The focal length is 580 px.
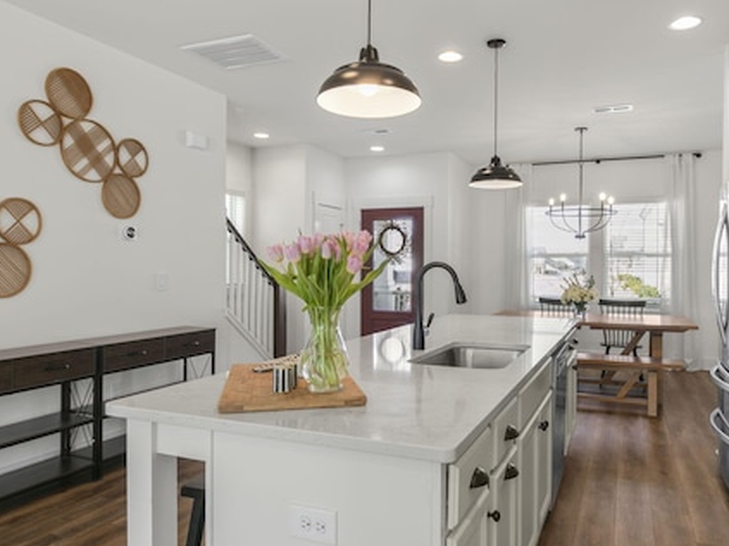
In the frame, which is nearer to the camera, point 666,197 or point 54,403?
point 54,403

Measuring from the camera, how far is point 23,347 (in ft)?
11.8

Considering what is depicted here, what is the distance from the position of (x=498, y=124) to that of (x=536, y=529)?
453cm

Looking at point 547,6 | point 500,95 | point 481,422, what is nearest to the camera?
point 481,422

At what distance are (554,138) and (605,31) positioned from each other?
9.81 feet

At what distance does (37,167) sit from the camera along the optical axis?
3.72m

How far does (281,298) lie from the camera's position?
22.4 feet

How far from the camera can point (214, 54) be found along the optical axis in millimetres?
4213

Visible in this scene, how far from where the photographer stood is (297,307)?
23.5ft

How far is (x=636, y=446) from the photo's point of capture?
4100 mm

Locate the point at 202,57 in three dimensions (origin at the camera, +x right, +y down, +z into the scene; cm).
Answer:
(-115, -155, 429)

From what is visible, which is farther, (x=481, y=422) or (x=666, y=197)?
(x=666, y=197)

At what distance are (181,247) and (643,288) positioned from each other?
567 centimetres

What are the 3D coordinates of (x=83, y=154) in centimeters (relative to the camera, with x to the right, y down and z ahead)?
(-184, -78, 398)

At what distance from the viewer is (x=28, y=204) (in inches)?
144

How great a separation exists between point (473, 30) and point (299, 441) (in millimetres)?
3120

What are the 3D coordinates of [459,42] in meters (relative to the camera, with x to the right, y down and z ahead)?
(0.65, -1.55, 3.89)

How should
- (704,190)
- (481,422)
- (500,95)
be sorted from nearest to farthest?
(481,422) < (500,95) < (704,190)

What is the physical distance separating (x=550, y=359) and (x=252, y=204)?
5370mm

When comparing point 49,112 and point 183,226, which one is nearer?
point 49,112

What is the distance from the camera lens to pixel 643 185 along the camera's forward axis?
743 cm

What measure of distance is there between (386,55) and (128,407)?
3250 mm

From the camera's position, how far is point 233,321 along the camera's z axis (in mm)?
5433
